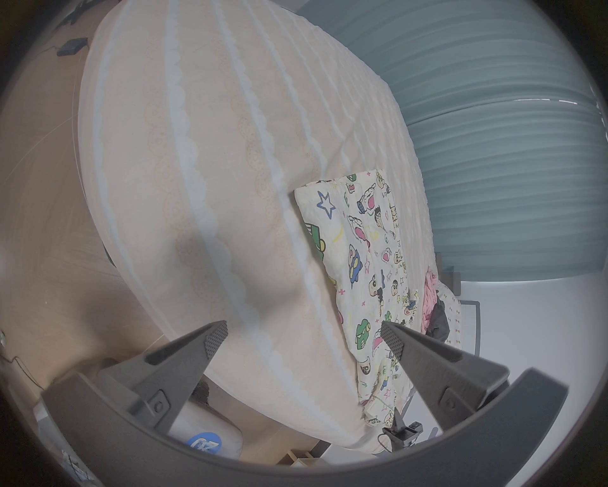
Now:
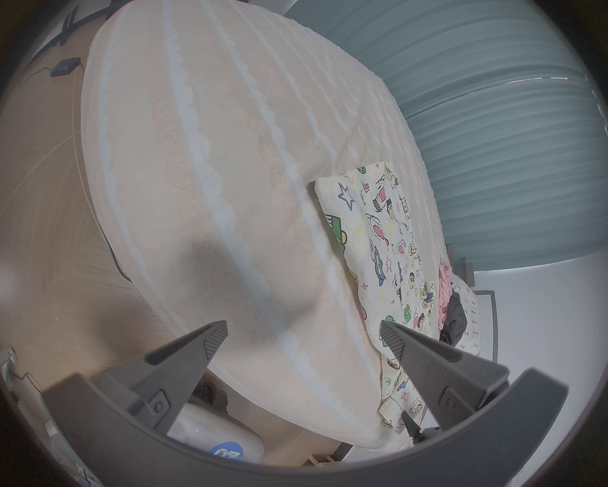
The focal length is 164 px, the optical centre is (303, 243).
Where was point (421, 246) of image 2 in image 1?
[408, 254]
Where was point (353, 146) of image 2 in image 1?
[346, 152]
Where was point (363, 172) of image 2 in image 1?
[353, 180]
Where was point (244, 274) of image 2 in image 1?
[223, 277]
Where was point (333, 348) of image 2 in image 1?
[307, 349]
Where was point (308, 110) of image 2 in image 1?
[302, 115]
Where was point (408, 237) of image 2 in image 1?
[394, 245]
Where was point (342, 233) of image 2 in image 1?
[321, 241]
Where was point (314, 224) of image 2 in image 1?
[296, 231]
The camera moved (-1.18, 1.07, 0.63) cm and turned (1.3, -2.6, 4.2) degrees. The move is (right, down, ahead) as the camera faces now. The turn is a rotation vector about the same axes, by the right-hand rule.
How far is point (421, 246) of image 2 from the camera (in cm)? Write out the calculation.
Match in image 1: (408, 254)
Lens distortion: too large to triangulate
Depth by eye ≈ 47.3 cm
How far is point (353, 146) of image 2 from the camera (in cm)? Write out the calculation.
Match in image 1: (346, 152)
Lens distortion: too large to triangulate
Depth by eye ≈ 24.9 cm
